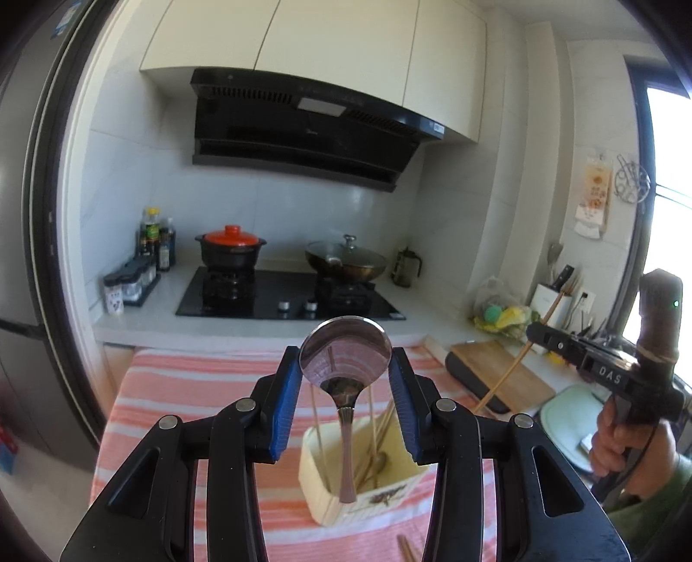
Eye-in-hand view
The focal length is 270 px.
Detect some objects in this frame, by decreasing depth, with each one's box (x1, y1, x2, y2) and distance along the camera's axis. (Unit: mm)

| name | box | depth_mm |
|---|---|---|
| glass kettle | [391, 246, 423, 288] | 1282 |
| black gas stove | [176, 267, 405, 320] | 879 |
| black pot | [305, 234, 387, 283] | 868 |
| black range hood | [191, 68, 445, 192] | 787 |
| black pot | [195, 235, 267, 272] | 780 |
| spice jar | [120, 268, 142, 303] | 598 |
| wooden cutting board | [451, 340, 555, 413] | 556 |
| cream utensil holder | [299, 415, 429, 527] | 340 |

